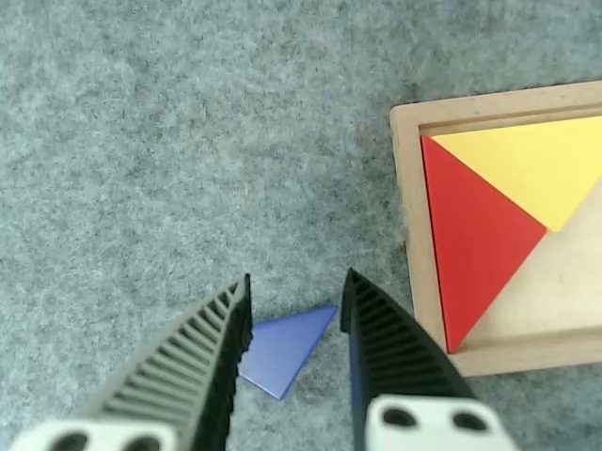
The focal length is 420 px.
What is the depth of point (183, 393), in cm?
8.3
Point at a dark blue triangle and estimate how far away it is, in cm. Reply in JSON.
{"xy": [283, 347], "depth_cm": 17.6}
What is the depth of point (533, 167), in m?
0.176
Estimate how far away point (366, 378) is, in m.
0.086
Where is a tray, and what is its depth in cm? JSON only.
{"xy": [407, 188], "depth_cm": 18.2}
